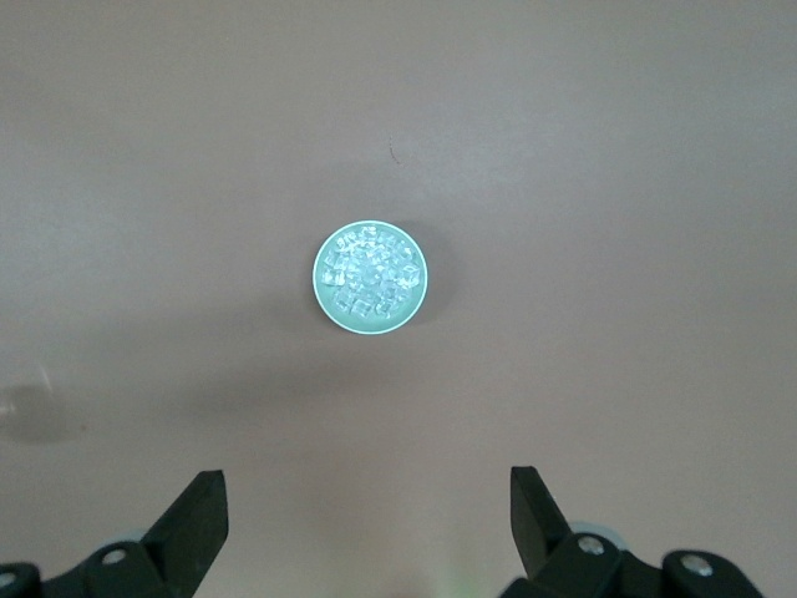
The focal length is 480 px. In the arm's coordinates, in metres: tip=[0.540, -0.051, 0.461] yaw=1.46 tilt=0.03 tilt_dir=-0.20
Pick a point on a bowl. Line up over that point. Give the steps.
Bowl: pixel (320, 299)
Going straight down, the gripper lands at: (389, 298)
Offset right in the image: about -0.083 m
Offset up in the image: about 0.002 m
Image right, in the arm's axes = (cos(yaw), sin(yaw)) = (cos(1.46), sin(1.46)) = (0.111, 0.994)
Image up, in the arm's axes = (-sin(yaw), cos(yaw)) = (-0.994, 0.111)
Move = offset right * image right + offset up * image up = -0.083 * (0.111, 0.994) + 0.002 * (-0.994, 0.111) = (-0.011, -0.082) m
Target = tip + move = (0.540, -0.051) + (-0.011, -0.082) = (0.529, -0.133) m
Length of the move = sqrt((-0.011)^2 + (-0.082)^2) = 0.083 m
Lined up before moving (within 0.02 m)? 0.083 >= 0.02, so no
